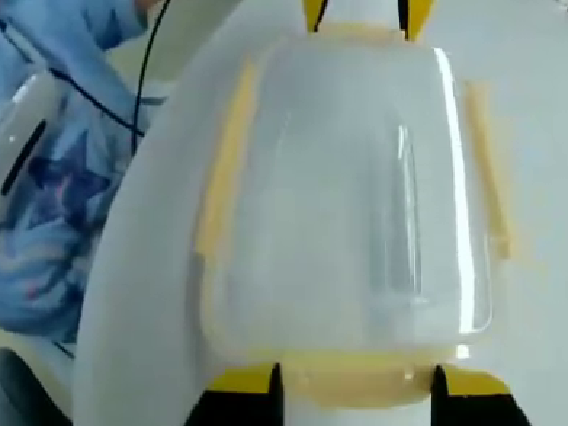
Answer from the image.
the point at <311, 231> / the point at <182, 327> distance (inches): 4.6
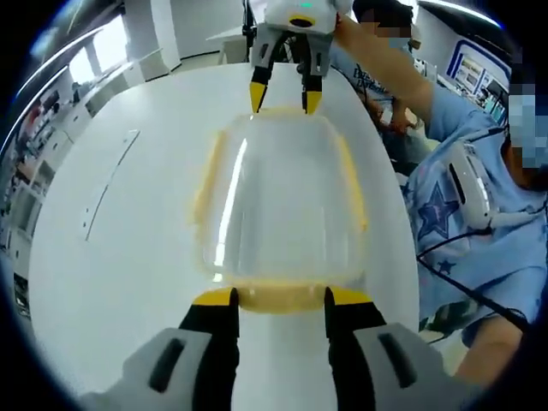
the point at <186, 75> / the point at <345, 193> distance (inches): 28.6
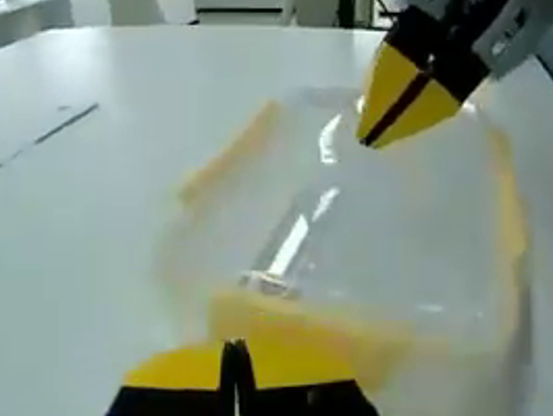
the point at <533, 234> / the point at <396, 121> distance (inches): 6.1
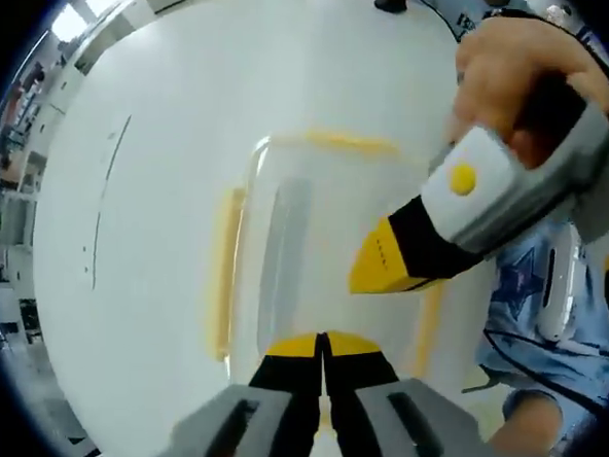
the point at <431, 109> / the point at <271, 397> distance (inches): 12.1
